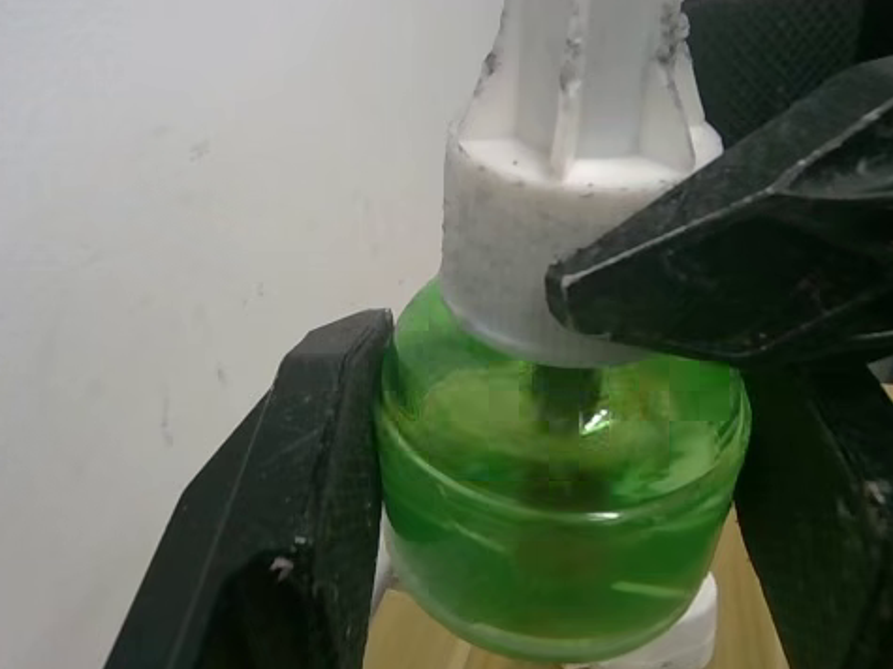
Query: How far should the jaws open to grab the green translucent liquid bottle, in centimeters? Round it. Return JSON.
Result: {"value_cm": 4}
